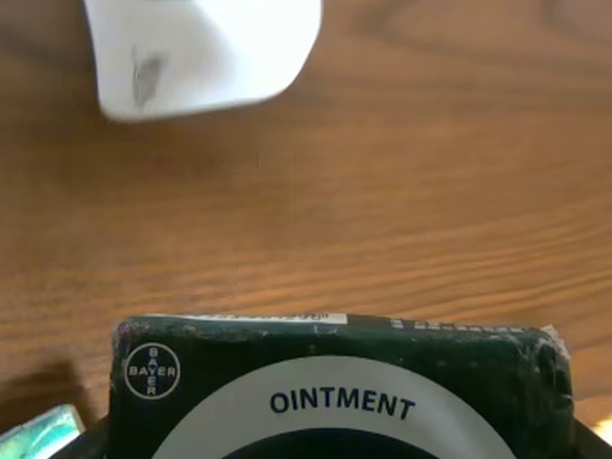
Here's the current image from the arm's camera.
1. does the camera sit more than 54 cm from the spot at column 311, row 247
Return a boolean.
false
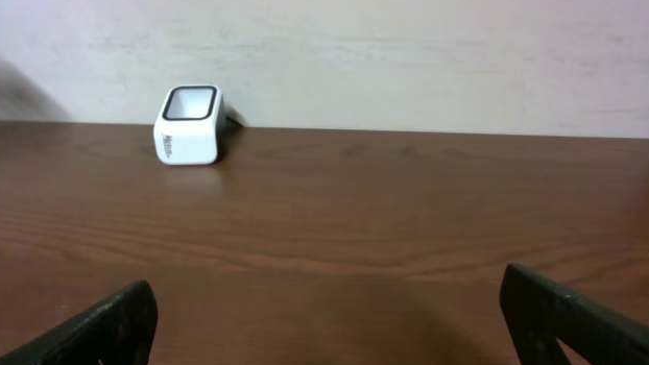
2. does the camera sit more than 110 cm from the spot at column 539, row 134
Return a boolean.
false
